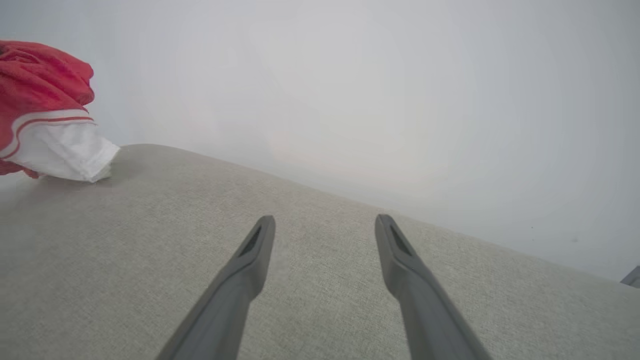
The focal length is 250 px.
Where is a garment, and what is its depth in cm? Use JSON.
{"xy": [45, 124], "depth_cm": 31.2}
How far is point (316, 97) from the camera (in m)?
0.467
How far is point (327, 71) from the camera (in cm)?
43.7
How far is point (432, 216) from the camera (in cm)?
47.0
